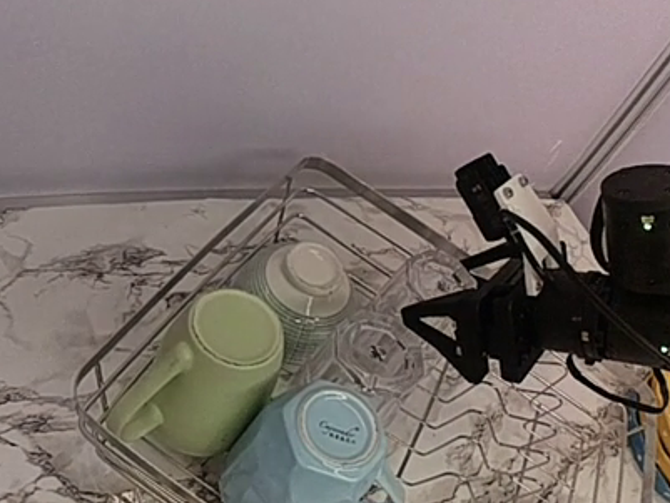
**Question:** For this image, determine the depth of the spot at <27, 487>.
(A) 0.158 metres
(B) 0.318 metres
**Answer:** (B) 0.318 metres

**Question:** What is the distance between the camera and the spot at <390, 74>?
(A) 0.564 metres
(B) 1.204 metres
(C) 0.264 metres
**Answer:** (A) 0.564 metres

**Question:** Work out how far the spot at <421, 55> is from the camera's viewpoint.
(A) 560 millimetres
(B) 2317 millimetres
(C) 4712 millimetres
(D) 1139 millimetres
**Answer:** (A) 560 millimetres

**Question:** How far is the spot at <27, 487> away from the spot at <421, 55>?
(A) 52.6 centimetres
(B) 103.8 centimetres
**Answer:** (A) 52.6 centimetres

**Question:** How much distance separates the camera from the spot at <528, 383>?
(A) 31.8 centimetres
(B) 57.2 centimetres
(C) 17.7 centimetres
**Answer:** (B) 57.2 centimetres

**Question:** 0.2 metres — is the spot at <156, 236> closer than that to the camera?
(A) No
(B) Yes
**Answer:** (A) No

